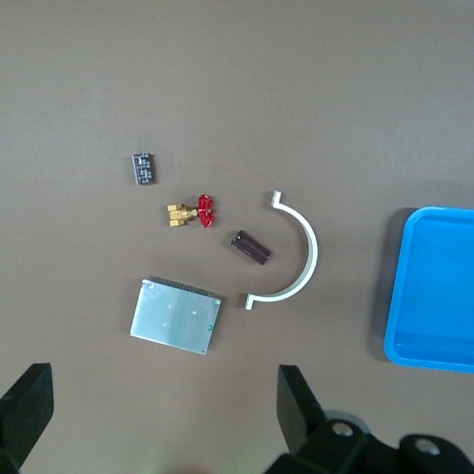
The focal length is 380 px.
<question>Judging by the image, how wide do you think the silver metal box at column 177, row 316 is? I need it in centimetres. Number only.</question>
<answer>13.3</answer>
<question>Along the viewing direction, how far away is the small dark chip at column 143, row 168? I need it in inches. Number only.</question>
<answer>23.9</answer>
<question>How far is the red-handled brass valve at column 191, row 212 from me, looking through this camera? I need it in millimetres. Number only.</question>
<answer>611</answer>
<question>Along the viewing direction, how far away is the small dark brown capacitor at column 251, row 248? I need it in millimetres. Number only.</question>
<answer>611</answer>
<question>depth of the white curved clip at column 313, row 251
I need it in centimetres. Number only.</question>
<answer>61.1</answer>
